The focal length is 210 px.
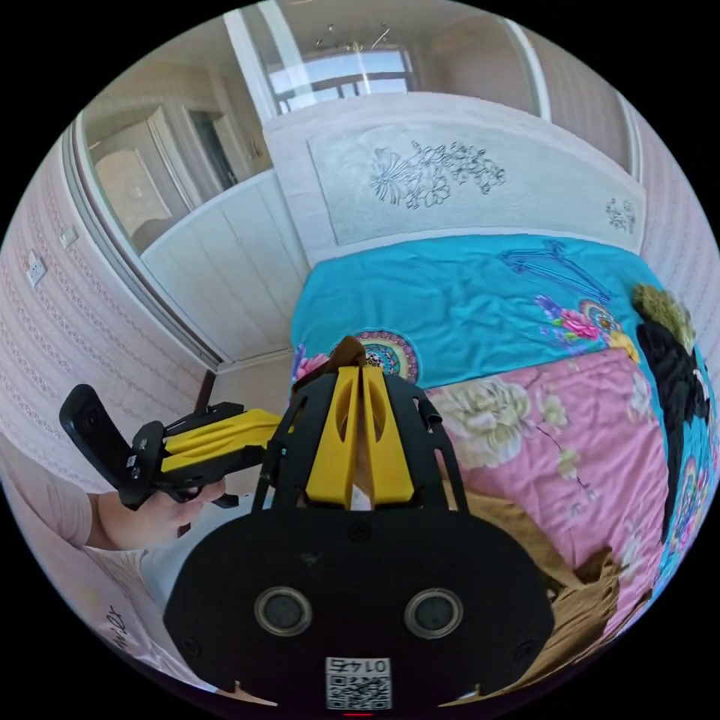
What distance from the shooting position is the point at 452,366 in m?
0.33

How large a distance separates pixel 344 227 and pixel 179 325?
3.159ft

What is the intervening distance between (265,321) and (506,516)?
3.414 feet

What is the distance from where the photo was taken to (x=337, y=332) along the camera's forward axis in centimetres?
43.4

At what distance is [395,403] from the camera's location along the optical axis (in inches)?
3.57

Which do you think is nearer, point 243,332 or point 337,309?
point 337,309

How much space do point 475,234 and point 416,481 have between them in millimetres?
729

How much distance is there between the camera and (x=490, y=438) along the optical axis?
24.8 cm

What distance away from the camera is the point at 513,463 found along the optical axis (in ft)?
0.73

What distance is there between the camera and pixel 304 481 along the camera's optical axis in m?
0.06

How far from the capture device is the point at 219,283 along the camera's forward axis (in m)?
0.72

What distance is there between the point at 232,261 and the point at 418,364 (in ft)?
2.55

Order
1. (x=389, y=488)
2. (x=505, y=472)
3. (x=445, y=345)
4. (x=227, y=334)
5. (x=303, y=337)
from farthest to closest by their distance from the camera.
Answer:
(x=227, y=334) > (x=303, y=337) > (x=445, y=345) > (x=505, y=472) > (x=389, y=488)

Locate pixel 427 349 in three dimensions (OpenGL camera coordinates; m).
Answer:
(0.120, 0.032, -0.363)

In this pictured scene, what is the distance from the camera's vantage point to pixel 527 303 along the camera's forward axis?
14.93 inches

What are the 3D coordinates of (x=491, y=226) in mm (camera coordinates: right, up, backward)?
(414, 441, -501)

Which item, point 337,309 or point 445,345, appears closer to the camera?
point 445,345

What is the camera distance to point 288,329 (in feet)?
3.19

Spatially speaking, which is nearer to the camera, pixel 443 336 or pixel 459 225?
pixel 443 336

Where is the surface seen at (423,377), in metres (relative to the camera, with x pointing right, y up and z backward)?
(0.101, -0.017, -0.330)

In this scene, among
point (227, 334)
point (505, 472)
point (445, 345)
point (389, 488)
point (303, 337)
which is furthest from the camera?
point (227, 334)

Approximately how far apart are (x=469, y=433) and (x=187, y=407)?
1279mm

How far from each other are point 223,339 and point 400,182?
3.423 feet
